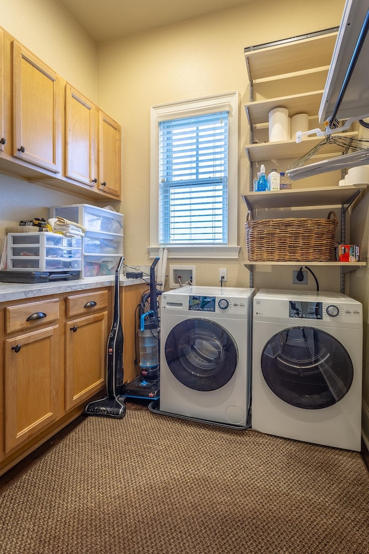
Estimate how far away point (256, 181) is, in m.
2.188
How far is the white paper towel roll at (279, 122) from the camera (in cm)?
216.0
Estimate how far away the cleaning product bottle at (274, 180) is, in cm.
207.4
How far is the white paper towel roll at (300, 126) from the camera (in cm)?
223.8
